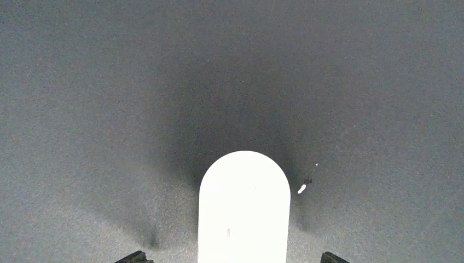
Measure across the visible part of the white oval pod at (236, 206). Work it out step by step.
Physical size ≈ 4.0 cm
Edge pixels: (199, 206), (289, 208)
Size in the image = √((289 − 199)² + (208 − 206)²) = 90 px
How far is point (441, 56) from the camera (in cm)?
12.1
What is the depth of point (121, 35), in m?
0.11
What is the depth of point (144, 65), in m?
0.11
